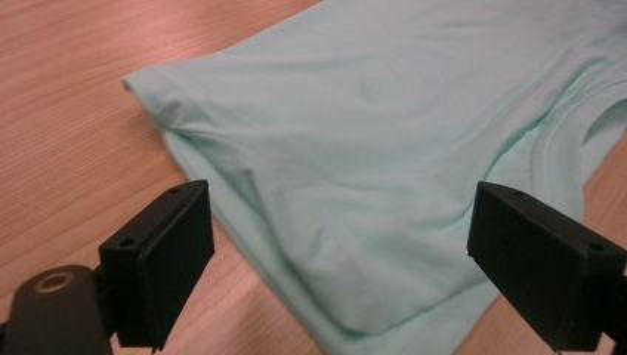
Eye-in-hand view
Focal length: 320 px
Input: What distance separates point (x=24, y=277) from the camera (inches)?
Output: Around 5.4 inches.
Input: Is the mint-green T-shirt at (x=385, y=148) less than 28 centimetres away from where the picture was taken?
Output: Yes.
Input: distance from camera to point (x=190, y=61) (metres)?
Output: Around 0.210 metres.
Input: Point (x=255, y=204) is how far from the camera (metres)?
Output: Around 0.150 metres.
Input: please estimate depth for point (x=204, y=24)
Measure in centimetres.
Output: Around 23.4 centimetres.
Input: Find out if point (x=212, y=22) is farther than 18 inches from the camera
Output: No.
